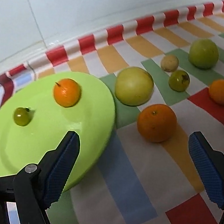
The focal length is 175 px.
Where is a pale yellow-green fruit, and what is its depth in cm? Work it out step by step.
Pixel: (133, 85)
Endpoints: (132, 106), (135, 66)
Size in the image = sqrt((135 - 132)^2 + (106 - 66)^2) = 40 px
Physical size: about 5.0 cm
Distance = focal length * physical size / size in the image = 175 * 5.0 / 40 = 21.9 cm
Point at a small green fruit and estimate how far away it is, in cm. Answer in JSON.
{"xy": [22, 116], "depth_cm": 21.8}
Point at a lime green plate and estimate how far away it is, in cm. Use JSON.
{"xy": [42, 145], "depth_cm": 19.8}
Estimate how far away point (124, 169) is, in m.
0.166
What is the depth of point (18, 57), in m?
0.327
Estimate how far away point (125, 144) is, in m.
0.189
